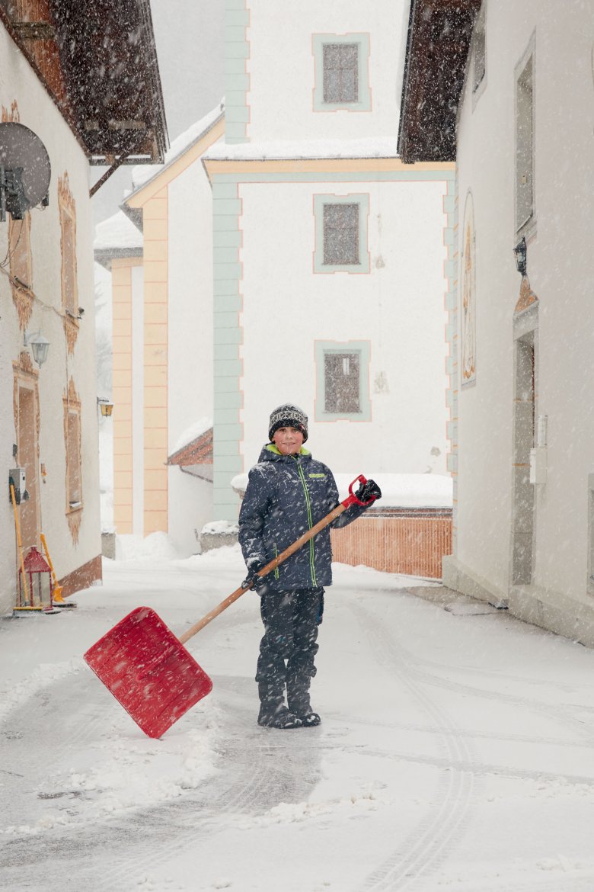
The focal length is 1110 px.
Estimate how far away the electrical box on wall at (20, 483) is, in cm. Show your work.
Edge pixels: (17, 467), (20, 504)
Actual size ≈ 34.9 cm
Apparent size = sqrt((20 - 17)^2 + (504 - 467)^2) = 37 px
Distance from the camera = focal length * actual size / apparent size = 1110 * 34.9 / 37 = 1047.0 cm
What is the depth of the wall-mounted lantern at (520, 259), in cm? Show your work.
Edge pixels: (523, 236), (523, 277)
Actual size ≈ 37.1 cm
Apparent size = 277 - 236 = 41 px
Distance from the camera = focal length * actual size / apparent size = 1110 * 37.1 / 41 = 1004.4 cm
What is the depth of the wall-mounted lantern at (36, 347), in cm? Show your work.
Edge pixels: (26, 331), (45, 363)
Actual size ≈ 38.5 cm
Apparent size = sqrt((45 - 26)^2 + (363 - 331)^2) = 37 px
Distance from the camera = focal length * actual size / apparent size = 1110 * 38.5 / 37 = 1155.0 cm
